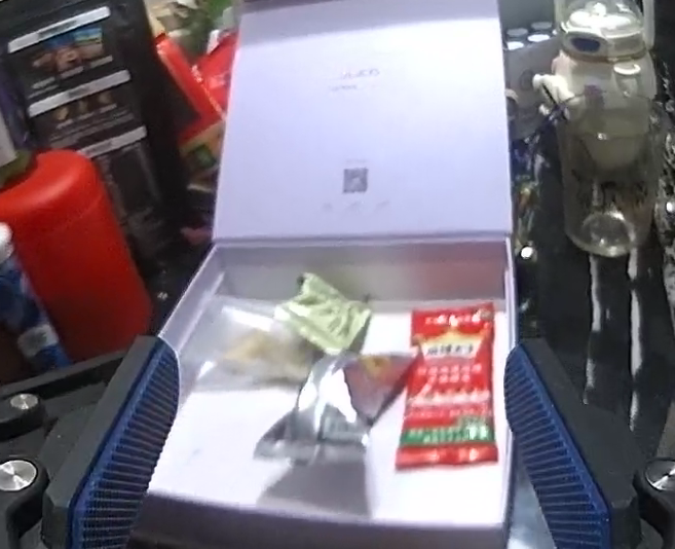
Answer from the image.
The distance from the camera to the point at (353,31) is 48.2 centimetres.
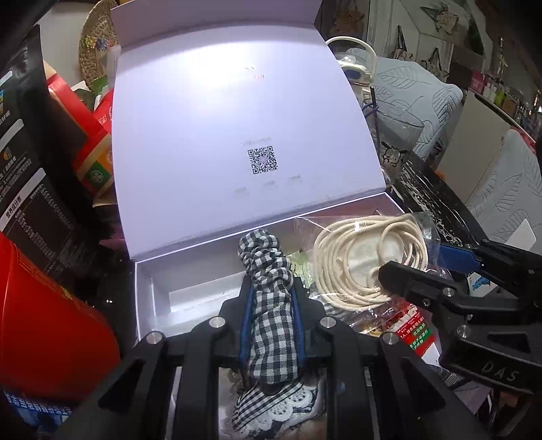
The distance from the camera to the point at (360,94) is 25.0 centimetres.
